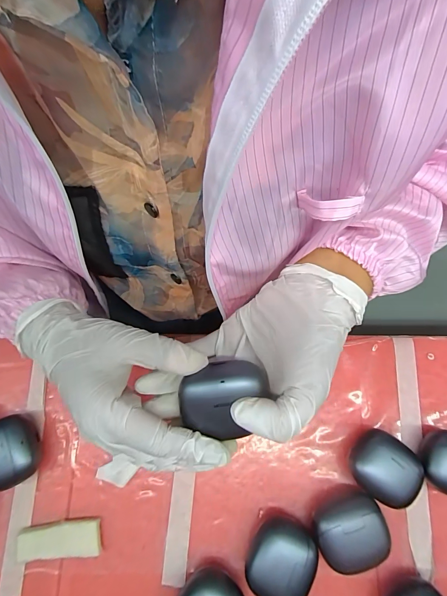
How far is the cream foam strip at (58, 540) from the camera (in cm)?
25.5
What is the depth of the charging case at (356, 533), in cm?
24.3
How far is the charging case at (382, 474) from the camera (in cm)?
25.7
